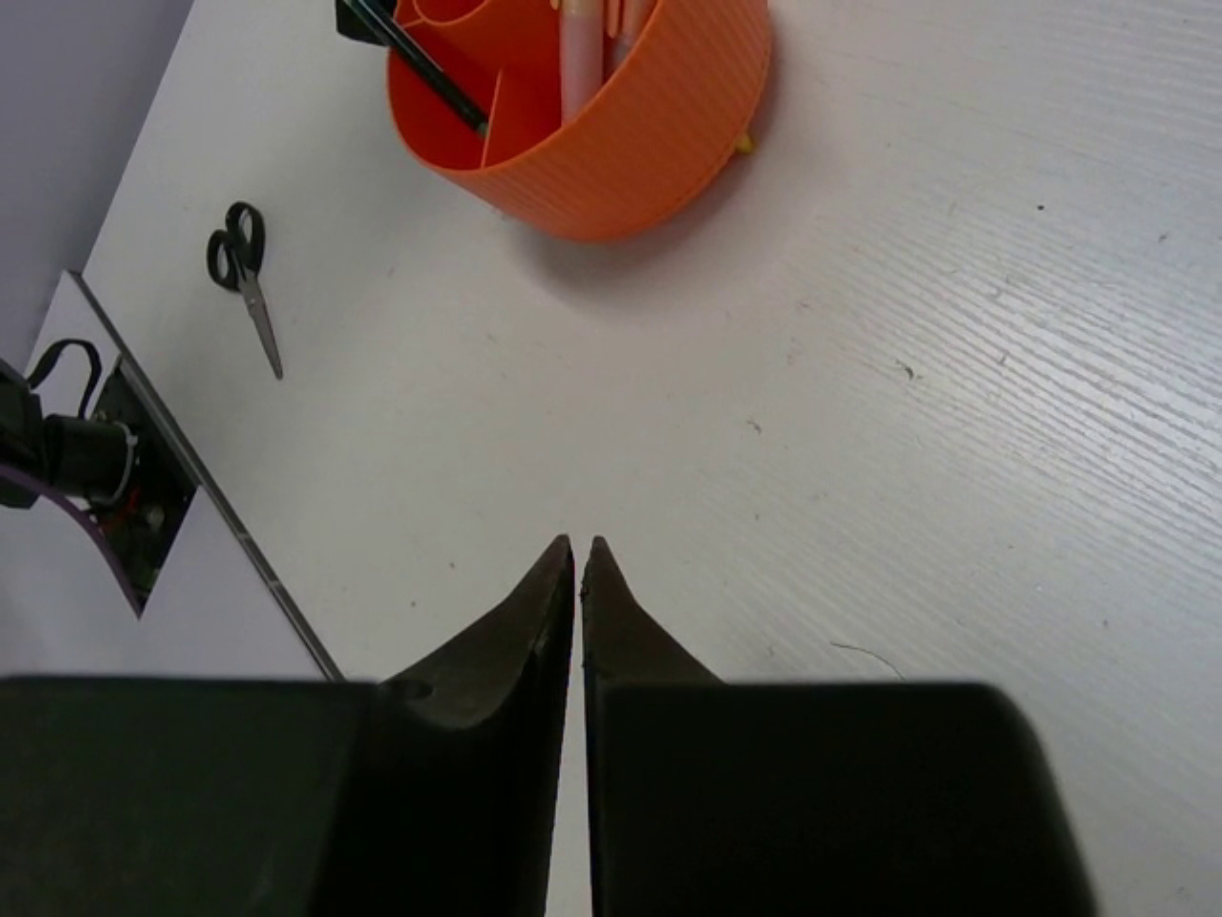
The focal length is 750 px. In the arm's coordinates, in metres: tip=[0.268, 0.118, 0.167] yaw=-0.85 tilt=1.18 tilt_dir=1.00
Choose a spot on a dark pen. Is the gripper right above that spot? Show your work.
Dark pen: pixel (422, 65)
Spot straight below the gripper: (831, 587)
Gap right in the image ≈ -0.132 m
Gap up in the image ≈ 0.217 m
Image right, in the arm's axes = (cos(yaw), sin(yaw)) = (cos(-0.85), sin(-0.85)) = (0.660, -0.751)
Image up, in the arm's axes = (-sin(yaw), cos(yaw)) = (0.751, 0.660)
Move = gap right × image right + gap up × image up = -0.132 × (0.660, -0.751) + 0.217 × (0.751, 0.660) = (0.076, 0.242) m
Goal = tip + move = (0.268, 0.118) + (0.076, 0.242) = (0.344, 0.360) m
Distance to move = √(0.076² + 0.242²) = 0.254 m
Lined up (within 0.02 m)? 0.254 ≥ 0.02, so no
